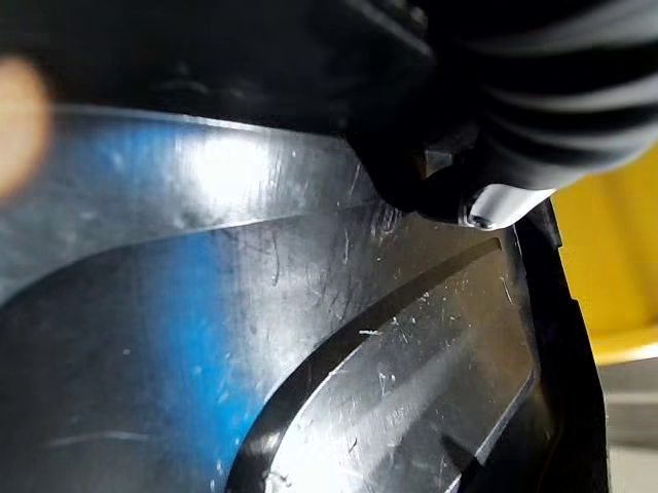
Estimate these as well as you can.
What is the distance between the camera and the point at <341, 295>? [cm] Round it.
8 centimetres

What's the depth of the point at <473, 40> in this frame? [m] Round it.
0.04 metres

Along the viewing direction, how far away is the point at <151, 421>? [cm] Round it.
5 centimetres

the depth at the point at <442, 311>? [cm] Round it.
11 centimetres

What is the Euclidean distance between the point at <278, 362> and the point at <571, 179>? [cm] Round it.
7 centimetres

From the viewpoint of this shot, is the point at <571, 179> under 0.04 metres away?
no

